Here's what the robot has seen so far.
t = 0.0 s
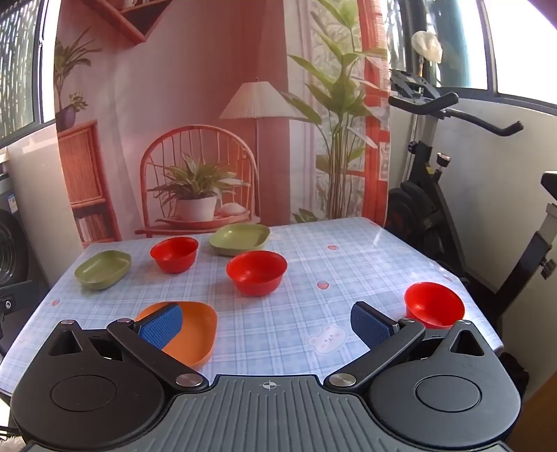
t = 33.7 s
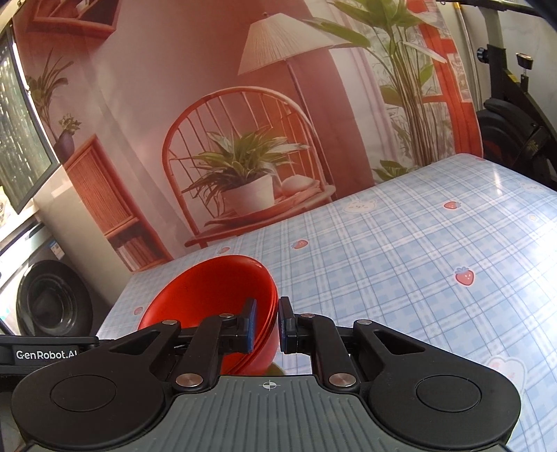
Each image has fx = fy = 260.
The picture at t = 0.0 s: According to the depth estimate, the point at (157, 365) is 0.062 m from the camera.
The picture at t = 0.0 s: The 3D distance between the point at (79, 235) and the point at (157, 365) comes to 1.098 m.
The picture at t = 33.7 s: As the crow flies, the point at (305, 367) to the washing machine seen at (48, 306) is 1.498 m.
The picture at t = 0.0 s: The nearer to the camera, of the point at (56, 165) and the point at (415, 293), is the point at (415, 293).
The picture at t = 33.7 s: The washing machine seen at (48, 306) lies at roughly 1.034 m from the camera.
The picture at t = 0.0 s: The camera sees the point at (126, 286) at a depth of 0.532 m.
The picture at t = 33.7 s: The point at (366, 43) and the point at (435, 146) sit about 0.347 m from each other.
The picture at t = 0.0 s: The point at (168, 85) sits 0.688 m from the camera.
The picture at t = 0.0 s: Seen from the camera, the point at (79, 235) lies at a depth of 0.869 m.
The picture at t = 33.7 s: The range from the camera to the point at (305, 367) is 0.254 m.
